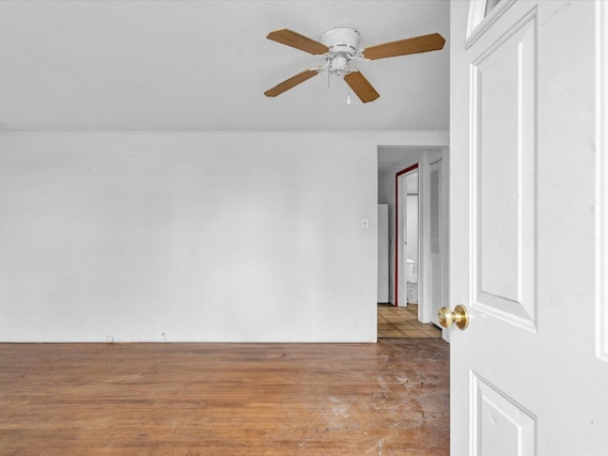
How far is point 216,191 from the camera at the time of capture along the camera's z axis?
3.90 meters

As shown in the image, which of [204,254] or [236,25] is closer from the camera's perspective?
[236,25]

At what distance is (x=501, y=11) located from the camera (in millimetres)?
806

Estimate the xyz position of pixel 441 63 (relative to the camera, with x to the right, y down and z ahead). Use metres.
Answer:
(0.91, -1.09, 2.37)

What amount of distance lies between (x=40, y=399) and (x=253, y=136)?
3020 millimetres

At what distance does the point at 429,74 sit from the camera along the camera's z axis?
2524 millimetres

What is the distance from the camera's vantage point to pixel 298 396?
2.62 metres

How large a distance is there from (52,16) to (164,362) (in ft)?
9.17

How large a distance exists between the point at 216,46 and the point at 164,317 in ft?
9.56

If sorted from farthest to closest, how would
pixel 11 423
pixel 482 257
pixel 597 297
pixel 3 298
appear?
pixel 3 298 > pixel 11 423 > pixel 482 257 > pixel 597 297

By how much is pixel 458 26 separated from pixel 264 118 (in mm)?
2626

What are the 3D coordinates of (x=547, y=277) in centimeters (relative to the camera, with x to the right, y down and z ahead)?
(45, 9, 67)

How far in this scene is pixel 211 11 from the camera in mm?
1743

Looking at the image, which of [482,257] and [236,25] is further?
[236,25]

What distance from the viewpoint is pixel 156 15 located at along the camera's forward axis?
5.79ft

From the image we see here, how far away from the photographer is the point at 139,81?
256cm

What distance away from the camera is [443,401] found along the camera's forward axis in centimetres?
260

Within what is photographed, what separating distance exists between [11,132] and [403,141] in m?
4.37

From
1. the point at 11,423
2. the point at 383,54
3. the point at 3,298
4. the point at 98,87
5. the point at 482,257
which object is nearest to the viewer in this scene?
the point at 482,257

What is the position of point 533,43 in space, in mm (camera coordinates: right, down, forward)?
(447, -361, 705)

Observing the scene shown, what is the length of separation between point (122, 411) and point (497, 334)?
2508 millimetres

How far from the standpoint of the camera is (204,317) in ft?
12.7

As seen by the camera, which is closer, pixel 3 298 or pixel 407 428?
pixel 407 428
